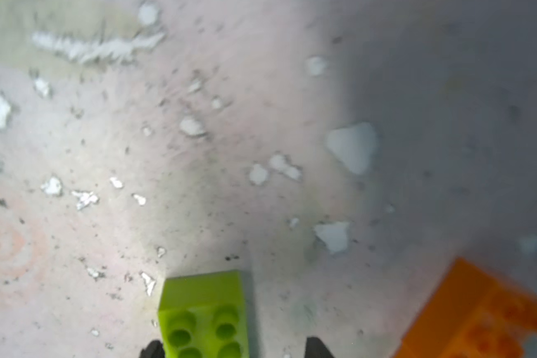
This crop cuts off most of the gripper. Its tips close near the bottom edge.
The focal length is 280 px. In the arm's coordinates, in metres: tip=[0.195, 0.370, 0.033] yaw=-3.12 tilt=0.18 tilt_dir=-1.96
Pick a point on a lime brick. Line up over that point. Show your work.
Lime brick: pixel (209, 347)
Going straight down, the gripper lands at: (229, 344)
Gap right in the image: about -0.007 m
Gap up in the image: about -0.002 m
Image right, in the arm's axes = (cos(yaw), sin(yaw)) = (cos(-3.12), sin(-3.12)) = (-1.000, -0.022)
Image up, in the arm's axes = (-sin(yaw), cos(yaw)) = (0.022, -1.000)
Move = gap right * image right + gap up * image up = -0.007 * (-1.000, -0.022) + (-0.002) * (0.022, -1.000) = (0.007, 0.002) m
New position = tip + move = (0.195, 0.370) + (0.007, 0.002) = (0.202, 0.372) m
Distance to move = sqrt(0.007^2 + 0.002^2) = 0.007 m
Lined up before the move (within 0.02 m)? 0.007 < 0.02, so yes
